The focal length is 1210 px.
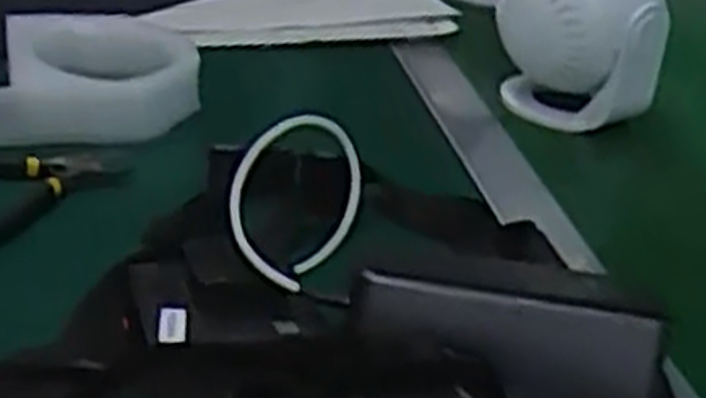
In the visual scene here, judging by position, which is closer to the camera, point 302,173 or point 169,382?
point 169,382

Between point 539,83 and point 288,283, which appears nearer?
point 288,283

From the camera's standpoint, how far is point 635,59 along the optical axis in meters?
0.771

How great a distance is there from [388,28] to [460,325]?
463 mm

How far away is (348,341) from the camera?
489mm

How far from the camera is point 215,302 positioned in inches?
19.91

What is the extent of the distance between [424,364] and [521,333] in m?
0.040

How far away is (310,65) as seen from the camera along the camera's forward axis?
2.891ft

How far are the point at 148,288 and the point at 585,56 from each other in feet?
1.309

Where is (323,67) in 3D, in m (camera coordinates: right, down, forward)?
(-0.021, -0.095, 0.874)

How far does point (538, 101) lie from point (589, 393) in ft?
1.170

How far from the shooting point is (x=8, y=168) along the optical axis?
2.186 feet

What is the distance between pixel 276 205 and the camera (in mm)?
665

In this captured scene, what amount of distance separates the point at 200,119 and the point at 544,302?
12.53 inches

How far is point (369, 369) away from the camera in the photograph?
47.8 cm

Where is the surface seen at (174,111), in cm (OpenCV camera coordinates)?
(-11.0, -5.4, 74.1)

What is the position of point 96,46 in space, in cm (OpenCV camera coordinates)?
(-16.6, -9.9, 77.1)

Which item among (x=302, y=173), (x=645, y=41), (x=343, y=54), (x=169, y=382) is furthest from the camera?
(x=343, y=54)

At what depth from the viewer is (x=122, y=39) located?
77.0 cm

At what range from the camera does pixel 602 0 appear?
76.6 centimetres

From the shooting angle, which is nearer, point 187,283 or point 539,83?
point 187,283

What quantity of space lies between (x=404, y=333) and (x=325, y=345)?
0.033 metres

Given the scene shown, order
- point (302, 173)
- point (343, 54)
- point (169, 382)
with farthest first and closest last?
point (343, 54) > point (302, 173) > point (169, 382)
